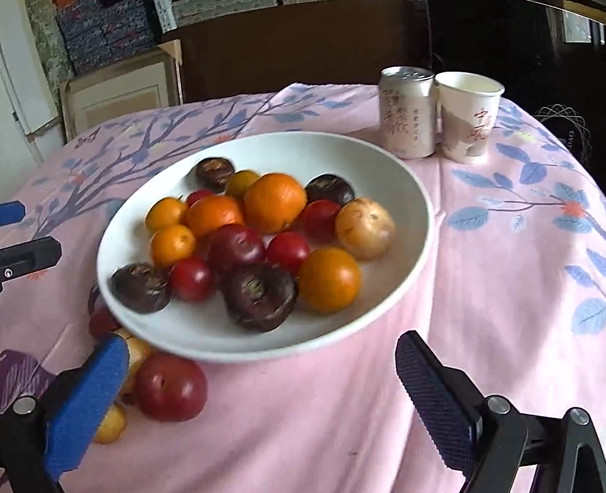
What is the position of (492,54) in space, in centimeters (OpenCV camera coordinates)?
(59.1, -56.4, 76.6)

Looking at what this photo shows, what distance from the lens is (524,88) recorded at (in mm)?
798

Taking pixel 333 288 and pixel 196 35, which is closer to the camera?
pixel 333 288

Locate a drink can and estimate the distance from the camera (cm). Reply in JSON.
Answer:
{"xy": [407, 111], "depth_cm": 30.1}

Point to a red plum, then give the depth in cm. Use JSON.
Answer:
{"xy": [171, 386], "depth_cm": 14.7}

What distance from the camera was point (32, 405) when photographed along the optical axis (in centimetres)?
5.6

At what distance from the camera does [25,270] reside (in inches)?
5.38

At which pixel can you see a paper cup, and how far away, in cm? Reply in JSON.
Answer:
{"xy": [468, 116], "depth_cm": 28.0}

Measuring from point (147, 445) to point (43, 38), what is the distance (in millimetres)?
1701

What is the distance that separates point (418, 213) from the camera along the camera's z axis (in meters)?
0.229

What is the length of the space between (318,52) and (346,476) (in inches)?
43.81

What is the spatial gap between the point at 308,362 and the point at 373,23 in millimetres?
1049

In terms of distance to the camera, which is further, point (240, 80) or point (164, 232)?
point (240, 80)

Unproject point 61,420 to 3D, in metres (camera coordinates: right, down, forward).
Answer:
(-0.055, 0.042, 0.056)

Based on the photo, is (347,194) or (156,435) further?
(347,194)

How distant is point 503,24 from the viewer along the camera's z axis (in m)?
0.695

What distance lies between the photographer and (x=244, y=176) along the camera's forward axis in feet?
0.880

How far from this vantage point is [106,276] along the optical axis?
0.207 m

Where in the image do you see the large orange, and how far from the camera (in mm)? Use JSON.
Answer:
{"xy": [275, 203], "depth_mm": 233}

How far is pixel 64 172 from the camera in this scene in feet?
1.476

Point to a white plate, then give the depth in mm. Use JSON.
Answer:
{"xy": [414, 203], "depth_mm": 240}

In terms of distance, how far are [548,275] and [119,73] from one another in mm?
1425
